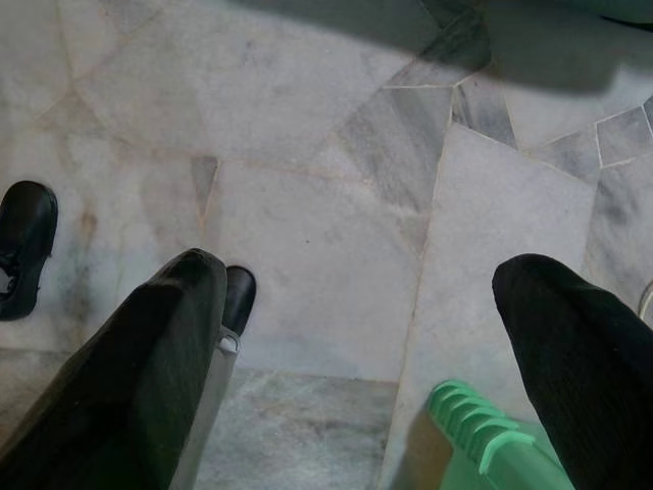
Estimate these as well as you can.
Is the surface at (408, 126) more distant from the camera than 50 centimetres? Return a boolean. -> True
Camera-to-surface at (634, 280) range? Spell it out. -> Seventy-four centimetres
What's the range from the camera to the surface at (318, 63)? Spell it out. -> Sixty-three centimetres
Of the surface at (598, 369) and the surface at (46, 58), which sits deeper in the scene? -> The surface at (46, 58)
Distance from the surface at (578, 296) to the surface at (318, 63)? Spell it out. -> Sixty-three centimetres
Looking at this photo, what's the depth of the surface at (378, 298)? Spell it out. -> Sixty-seven centimetres
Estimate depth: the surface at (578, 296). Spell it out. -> Eight centimetres
